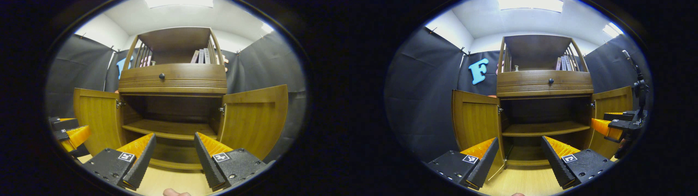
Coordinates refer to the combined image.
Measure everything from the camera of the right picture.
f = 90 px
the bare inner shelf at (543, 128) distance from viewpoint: 49.7 centimeters
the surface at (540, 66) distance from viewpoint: 86.2 centimeters
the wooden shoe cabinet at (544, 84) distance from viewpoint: 41.8 centimeters
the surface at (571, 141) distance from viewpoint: 58.4 centimeters
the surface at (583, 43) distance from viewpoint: 113.4 centimeters
